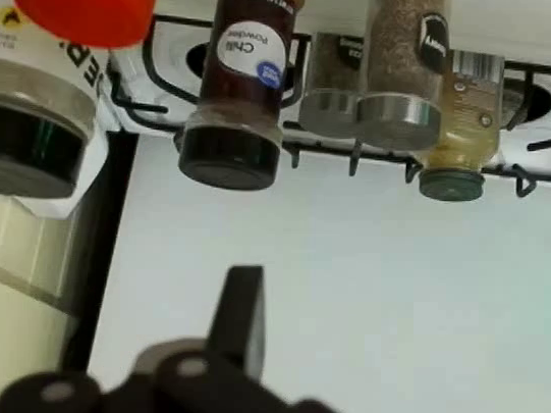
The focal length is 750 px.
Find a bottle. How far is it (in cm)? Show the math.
Position in the image: (239, 80)
Opposite edges: (203, 65), (286, 78)
Apparent span = sqrt((286 - 203)**2 + (78 - 65)**2) = 84 px
Physical span ~ 4.2 cm
Distance from the camera = focal length * physical span / apparent span = 750 * 4.2 / 84 = 37.5 cm
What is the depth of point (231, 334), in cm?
12.8
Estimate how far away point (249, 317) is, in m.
0.133
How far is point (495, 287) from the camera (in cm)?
79.4
